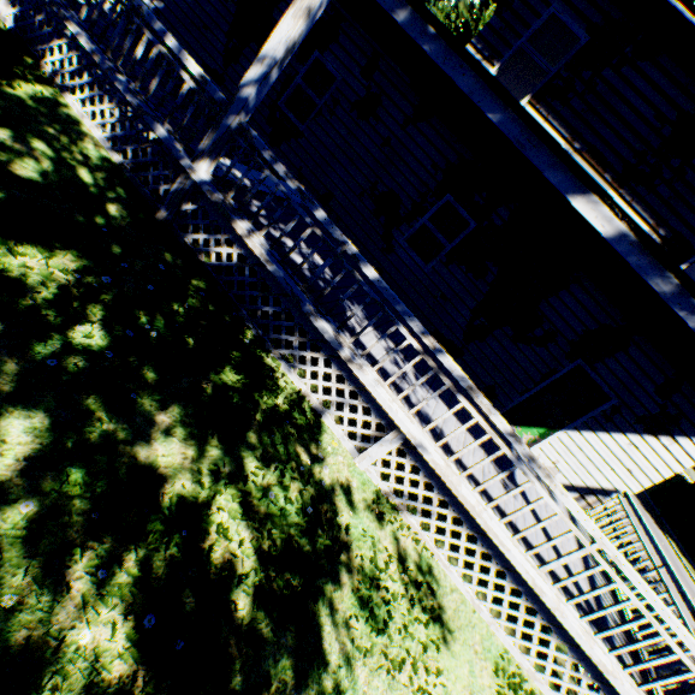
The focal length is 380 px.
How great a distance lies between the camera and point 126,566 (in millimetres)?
2840

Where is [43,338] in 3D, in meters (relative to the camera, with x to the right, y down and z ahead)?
(-2.80, -0.09, 3.49)

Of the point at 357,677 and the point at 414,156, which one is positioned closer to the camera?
the point at 357,677

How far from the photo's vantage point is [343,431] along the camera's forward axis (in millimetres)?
6100

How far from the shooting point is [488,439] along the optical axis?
7.81 metres

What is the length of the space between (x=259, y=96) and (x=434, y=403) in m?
5.52

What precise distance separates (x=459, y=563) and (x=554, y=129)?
28.5 ft

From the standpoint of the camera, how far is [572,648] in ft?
17.3

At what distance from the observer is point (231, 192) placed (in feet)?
18.8

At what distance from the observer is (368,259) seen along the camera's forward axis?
10.2 meters

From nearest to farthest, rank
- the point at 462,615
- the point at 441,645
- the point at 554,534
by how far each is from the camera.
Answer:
1. the point at 441,645
2. the point at 462,615
3. the point at 554,534

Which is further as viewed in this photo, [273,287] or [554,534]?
[554,534]

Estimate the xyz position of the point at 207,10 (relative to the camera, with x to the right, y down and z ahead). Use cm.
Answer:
(-387, -931, 1044)

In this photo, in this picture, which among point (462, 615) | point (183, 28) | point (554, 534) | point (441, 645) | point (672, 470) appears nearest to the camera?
point (441, 645)

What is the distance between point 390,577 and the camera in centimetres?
475

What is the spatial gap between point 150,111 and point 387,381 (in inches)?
219

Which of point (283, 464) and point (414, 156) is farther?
point (414, 156)

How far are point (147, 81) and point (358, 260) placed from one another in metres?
9.43

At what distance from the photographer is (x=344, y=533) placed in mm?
4684

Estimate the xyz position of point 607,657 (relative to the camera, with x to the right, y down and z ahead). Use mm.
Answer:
(3349, 3987, 5070)

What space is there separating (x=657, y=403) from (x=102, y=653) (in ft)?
34.1

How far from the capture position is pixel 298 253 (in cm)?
684

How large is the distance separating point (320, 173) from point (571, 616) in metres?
10.3
